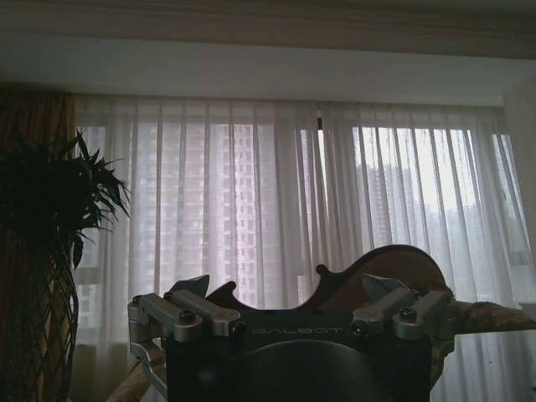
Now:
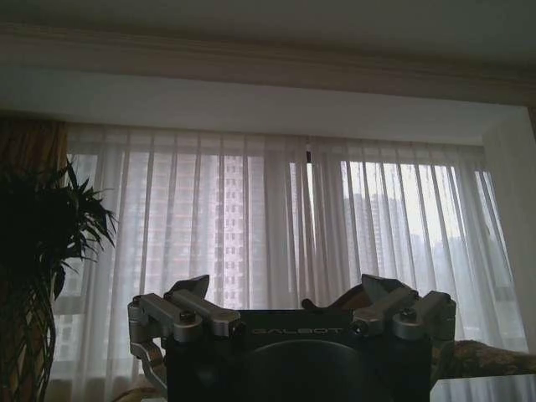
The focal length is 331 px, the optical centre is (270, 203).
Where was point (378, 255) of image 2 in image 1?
[392, 221]
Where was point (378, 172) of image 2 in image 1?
[391, 137]
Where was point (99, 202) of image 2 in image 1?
[111, 172]
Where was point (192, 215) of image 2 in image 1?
[201, 189]
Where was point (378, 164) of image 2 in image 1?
[391, 129]
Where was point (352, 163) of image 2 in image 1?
[364, 129]
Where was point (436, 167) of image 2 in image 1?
[452, 131]
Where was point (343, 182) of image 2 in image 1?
[355, 149]
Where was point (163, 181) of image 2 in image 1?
[173, 152]
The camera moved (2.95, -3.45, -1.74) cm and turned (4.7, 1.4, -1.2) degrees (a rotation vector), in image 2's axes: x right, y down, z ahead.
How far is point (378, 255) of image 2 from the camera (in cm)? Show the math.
Same point in image 1: (392, 221)
Lens distortion: small
Without the rotation = (392, 221) rotated by (-4.7, -1.4, 1.2) degrees = (383, 251)
Parallax in x = 383 - 378 = 5 px, too small to triangulate
Estimated depth ≈ 276.2 cm
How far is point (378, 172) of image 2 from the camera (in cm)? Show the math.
Same point in image 1: (391, 137)
Lens distortion: small
Without the rotation = (391, 137) rotated by (-4.7, -1.4, 1.2) degrees = (382, 168)
Parallax in x = 382 - 378 = 4 px, too small to triangulate
Estimated depth ≈ 297.0 cm
